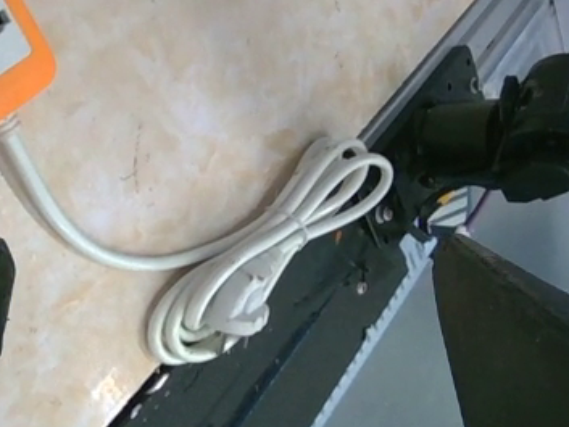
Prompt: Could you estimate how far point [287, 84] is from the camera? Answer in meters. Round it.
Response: It's about 0.42m away.

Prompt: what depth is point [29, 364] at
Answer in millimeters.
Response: Point [29, 364] sits about 301mm away.

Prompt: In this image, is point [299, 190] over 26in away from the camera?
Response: no

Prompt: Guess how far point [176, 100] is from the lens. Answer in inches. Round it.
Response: Around 14in.

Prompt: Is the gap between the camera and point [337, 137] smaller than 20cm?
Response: no

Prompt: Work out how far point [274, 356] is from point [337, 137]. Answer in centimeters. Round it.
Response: Close to 15cm.

